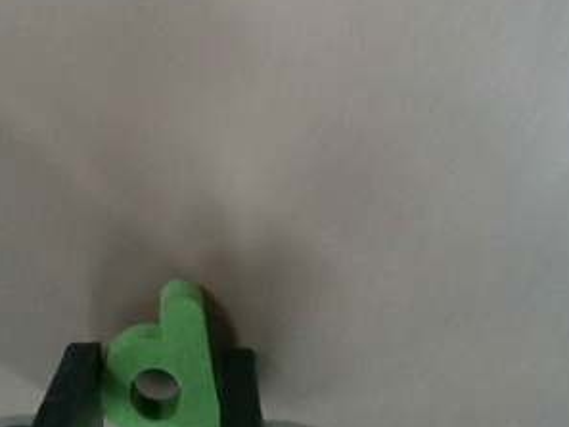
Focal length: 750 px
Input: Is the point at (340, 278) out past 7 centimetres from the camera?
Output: Yes
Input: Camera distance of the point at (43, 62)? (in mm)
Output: 143 millimetres
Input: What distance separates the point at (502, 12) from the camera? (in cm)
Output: 14.2 centimetres
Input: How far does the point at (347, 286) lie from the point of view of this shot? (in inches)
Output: 6.3 inches
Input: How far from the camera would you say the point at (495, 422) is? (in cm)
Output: 16.9 centimetres
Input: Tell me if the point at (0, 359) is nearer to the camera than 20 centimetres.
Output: Yes
